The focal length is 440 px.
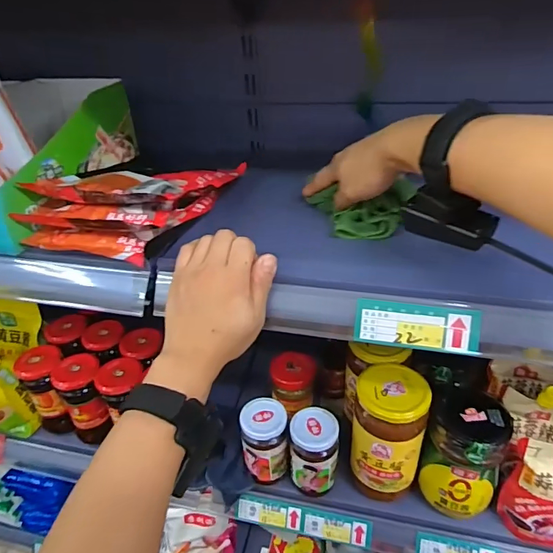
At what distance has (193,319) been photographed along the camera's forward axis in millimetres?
365

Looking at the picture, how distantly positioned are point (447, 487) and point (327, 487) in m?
0.148

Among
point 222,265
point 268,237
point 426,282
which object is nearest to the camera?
point 222,265

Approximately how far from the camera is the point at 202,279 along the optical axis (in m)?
0.374

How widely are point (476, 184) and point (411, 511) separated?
45.0 centimetres

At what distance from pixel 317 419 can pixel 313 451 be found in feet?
0.121

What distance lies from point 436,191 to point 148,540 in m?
0.323

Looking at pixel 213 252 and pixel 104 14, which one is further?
pixel 104 14

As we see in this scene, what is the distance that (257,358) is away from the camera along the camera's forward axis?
33.42 inches

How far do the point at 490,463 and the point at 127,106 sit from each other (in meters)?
0.635

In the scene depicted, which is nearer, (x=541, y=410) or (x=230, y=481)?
(x=541, y=410)

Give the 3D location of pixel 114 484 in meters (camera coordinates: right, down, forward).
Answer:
(-0.106, 0.137, 0.288)

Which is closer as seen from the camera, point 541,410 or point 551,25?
point 541,410

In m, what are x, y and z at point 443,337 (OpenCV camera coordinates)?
(0.136, 0.050, 0.359)

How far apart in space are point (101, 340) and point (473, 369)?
0.549 metres

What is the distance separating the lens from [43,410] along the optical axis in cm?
67.2

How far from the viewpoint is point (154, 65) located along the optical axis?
58.4 centimetres

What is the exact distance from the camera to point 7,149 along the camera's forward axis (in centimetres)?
43.8

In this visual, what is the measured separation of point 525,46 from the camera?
72.0 centimetres

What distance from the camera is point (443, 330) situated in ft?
1.173

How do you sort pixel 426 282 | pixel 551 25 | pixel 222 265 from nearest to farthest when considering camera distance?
pixel 222 265 < pixel 426 282 < pixel 551 25

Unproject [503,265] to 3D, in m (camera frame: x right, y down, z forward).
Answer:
(0.201, -0.010, 0.388)

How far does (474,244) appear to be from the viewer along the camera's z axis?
33.4 cm
